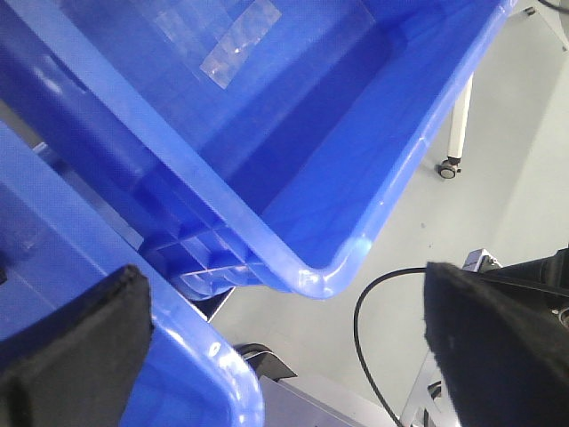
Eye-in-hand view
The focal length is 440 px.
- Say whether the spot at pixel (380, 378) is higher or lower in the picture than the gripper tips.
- Lower.
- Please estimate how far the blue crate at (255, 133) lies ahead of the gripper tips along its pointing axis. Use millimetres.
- About 316 mm.
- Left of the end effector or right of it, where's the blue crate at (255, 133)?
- Left.
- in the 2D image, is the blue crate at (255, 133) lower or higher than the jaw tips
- Higher.
